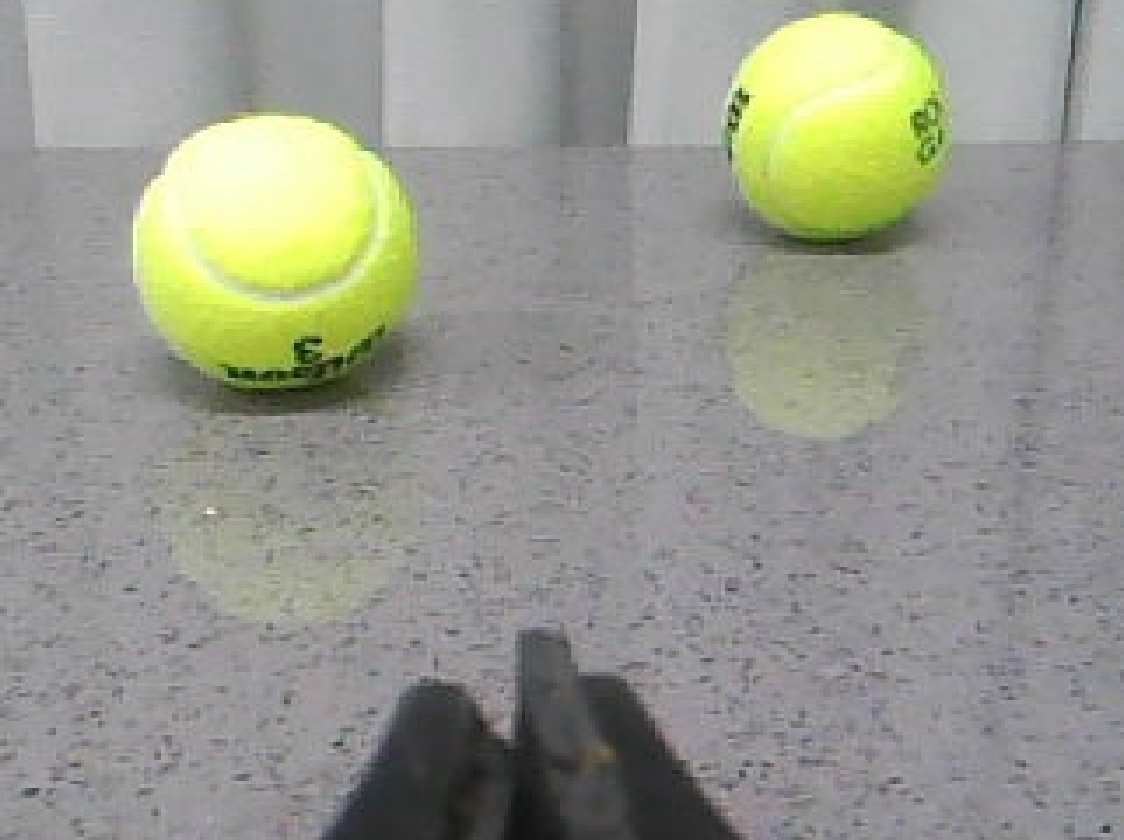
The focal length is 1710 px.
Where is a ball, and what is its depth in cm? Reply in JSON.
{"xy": [274, 232], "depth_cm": 40.1}
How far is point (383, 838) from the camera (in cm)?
9.6
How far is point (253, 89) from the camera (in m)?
0.672
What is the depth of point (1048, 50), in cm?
64.5
